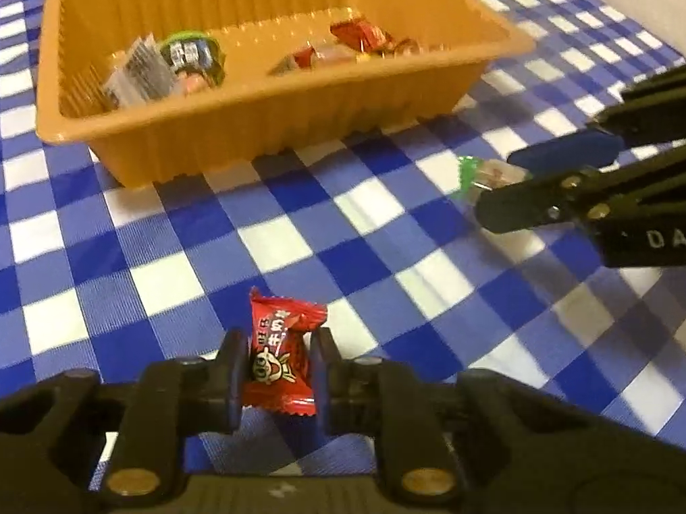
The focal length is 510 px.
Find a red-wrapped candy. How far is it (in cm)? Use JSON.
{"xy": [278, 384], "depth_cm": 14.6}
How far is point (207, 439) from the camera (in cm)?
17.4
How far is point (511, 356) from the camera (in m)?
0.197
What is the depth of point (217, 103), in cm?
21.3
